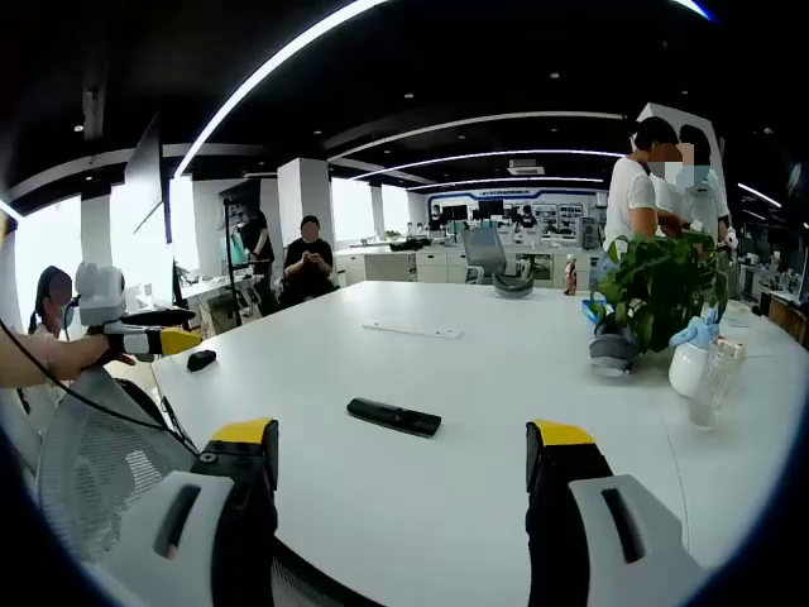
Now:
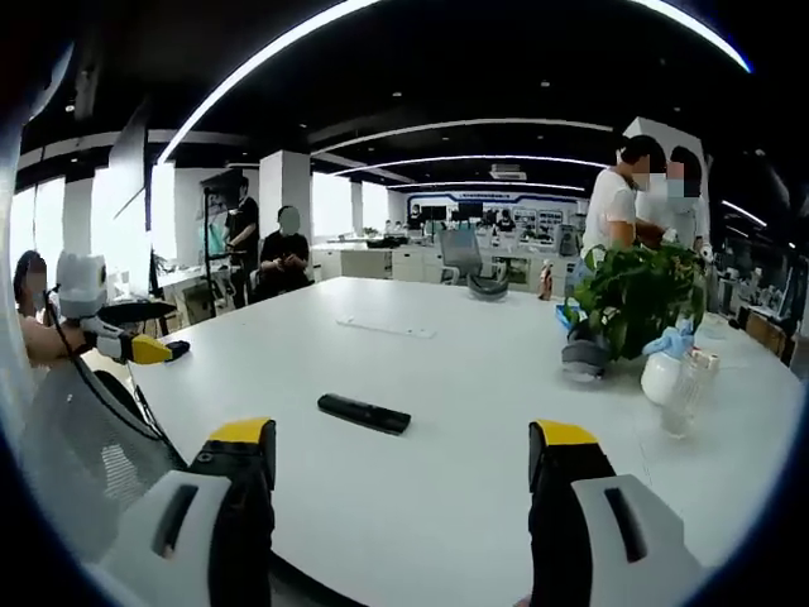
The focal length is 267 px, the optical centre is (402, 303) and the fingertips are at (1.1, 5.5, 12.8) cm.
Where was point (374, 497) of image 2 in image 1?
[402, 500]
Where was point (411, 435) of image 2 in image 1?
[441, 437]
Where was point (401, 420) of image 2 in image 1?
[431, 422]
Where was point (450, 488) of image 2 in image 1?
[479, 490]
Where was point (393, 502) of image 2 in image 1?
[421, 505]
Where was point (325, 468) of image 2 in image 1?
[353, 472]
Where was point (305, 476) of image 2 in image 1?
[328, 478]
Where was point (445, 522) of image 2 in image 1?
[473, 525]
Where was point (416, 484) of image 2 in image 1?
[445, 487]
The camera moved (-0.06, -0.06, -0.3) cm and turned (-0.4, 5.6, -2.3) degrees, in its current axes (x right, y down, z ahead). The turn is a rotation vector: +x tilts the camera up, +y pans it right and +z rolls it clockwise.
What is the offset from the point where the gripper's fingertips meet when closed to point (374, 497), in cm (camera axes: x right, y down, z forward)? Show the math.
Match in image 1: (402, 500)
Lens distortion: too large to triangulate
Estimated depth: about 24.0 cm
Right of the camera: about -3.2 cm
Down from the camera: about 21.7 cm
From the fingertips = (right, down, depth) - fingertips = (-3.2, 21.7, 24.0) - (1.1, 5.5, 12.8) = (-4.3, 16.2, 11.2) cm
Between the fingers? no
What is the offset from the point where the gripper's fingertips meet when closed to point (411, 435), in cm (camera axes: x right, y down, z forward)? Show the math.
Match in image 1: (441, 437)
Lens distortion: small
Without the rotation = (441, 437) rotated by (0.4, -5.6, 2.3) degrees = (409, 434)
Disparity in x = 409 - 411 = -2 px, too small to triangulate
Estimated depth: about 34.3 cm
Right of the camera: about 1.2 cm
Down from the camera: about 18.6 cm
From the fingertips = (right, down, depth) - fingertips = (1.2, 18.6, 34.3) - (1.1, 5.5, 12.8) = (0.1, 13.1, 21.5) cm
Between the fingers? no
